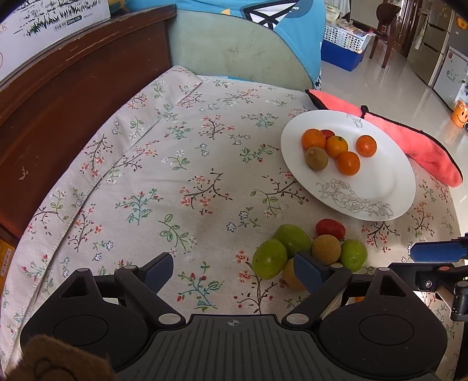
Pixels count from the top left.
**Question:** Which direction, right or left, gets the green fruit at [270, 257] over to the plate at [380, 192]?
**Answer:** Right.

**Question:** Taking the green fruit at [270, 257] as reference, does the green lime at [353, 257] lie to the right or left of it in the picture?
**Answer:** Right.

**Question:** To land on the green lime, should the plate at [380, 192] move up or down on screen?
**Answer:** Down.

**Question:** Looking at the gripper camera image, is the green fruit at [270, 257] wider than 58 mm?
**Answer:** No.

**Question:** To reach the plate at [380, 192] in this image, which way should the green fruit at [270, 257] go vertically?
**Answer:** Up.

